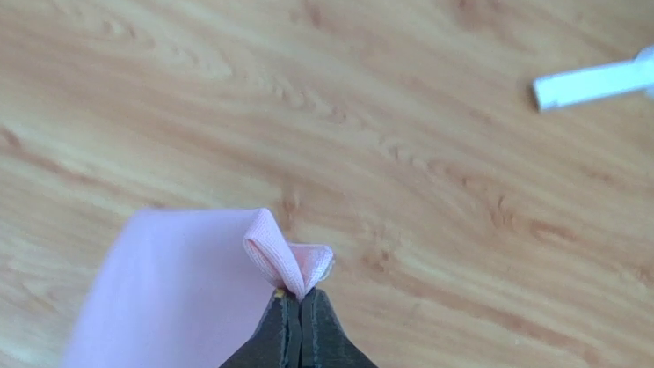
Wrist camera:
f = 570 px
- How far does the spot at column 562, row 253 sit from the spot at column 615, row 122, in centimetres?
= 16.3
- Find the distance between the spot at column 512, row 59 and the spot at column 310, row 41. I need it in centimetres.
= 20.9
- Depth estimate for the spot at column 389, row 215, please. I need it in centimetres.
= 49.1
- Not the pixel distance, the real one: how far is the spot at column 640, row 257 from the spot at column 389, row 215, in centimetres?
= 27.6
- Let me know the depth of the spot at column 640, row 257. I need it in centimetres.
= 57.5
- depth of the spot at column 310, row 41
I need it in centimetres.
= 50.6
- What is the depth value of the spot at column 615, row 122, in centimetres?
= 60.6
- How far does the spot at column 562, row 253 lie from the point of view of this shot, in centimetres?
= 54.3
